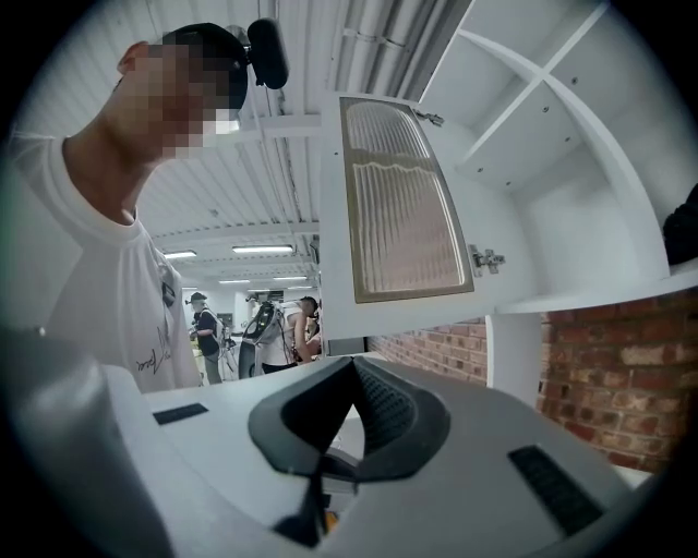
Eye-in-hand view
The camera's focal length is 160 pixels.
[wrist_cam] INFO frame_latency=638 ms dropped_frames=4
Tell me the distance from the camera to the surface at 243,220. A rough figure will do. Tell me briefly. Around 257 cm.
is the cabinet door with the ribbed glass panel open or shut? The door is open.
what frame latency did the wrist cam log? The logged frame latency was 638 ms.
Can you tell if the surface at 275,176 is closer to the camera than the surface at 488,324? Nope
is the small metal hinge @ 486,258 further away than 60 cm from cam Nope
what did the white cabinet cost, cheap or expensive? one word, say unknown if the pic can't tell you Unknown
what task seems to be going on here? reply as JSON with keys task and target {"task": "using a gripper around a cabinet", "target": "white cabinet with a ribbed glass door"}
For this photo, is the surface at 279,227 or the surface at 386,192 closer to the camera? Answer in a sentence. The surface at 386,192 is in front.
